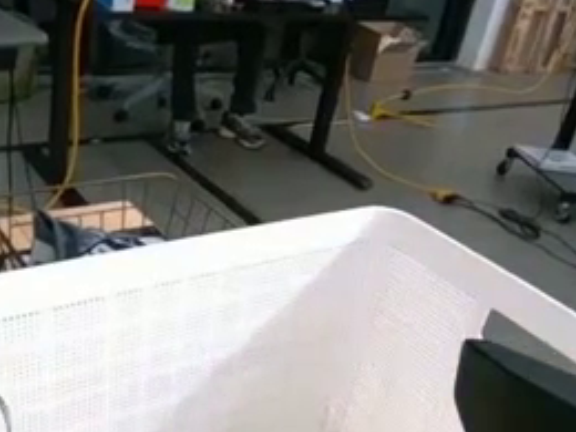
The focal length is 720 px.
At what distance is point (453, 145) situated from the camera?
4.134 meters

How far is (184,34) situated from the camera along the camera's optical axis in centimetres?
325.3

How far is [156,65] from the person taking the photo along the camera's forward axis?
3641 millimetres

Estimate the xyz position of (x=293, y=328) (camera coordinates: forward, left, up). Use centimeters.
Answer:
(54.9, -0.2, -8.6)

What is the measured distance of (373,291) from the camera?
0.575 meters

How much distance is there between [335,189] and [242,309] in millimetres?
2834

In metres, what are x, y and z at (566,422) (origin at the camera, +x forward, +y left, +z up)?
(0.087, -0.031, -0.024)

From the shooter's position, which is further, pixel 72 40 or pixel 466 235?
pixel 466 235

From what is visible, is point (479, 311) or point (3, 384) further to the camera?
point (479, 311)

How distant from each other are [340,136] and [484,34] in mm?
2125

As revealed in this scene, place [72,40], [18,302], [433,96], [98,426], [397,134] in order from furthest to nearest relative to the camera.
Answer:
[433,96], [397,134], [72,40], [98,426], [18,302]

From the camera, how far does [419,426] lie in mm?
560

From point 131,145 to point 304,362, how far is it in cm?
293.9

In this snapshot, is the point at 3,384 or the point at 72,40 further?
the point at 72,40

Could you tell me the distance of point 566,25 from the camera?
5741mm

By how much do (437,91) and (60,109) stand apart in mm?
3132

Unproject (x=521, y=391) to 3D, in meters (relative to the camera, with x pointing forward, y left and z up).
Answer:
(0.094, -0.029, -0.022)

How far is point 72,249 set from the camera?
2.044ft

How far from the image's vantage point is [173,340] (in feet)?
1.560

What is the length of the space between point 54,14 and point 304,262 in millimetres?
2398

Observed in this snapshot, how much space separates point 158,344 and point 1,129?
3.130m

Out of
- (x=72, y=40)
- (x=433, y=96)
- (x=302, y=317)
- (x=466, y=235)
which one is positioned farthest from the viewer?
(x=433, y=96)

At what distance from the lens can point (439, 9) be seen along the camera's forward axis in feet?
18.117
